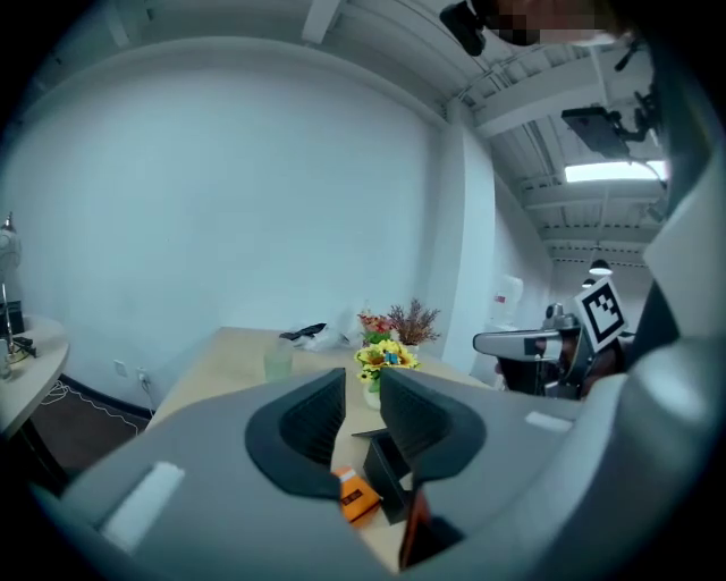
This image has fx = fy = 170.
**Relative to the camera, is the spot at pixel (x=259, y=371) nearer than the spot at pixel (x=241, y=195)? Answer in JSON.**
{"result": true}

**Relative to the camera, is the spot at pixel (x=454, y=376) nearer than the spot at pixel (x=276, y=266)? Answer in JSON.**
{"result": true}

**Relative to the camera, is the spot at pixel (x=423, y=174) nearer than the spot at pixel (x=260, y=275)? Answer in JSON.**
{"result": false}

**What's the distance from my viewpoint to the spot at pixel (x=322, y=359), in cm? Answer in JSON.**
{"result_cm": 60.4}

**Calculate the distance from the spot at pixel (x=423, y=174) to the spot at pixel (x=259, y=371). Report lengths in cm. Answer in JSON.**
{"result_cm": 149.2}

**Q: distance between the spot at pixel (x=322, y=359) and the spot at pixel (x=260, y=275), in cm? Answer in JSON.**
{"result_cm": 46.3}

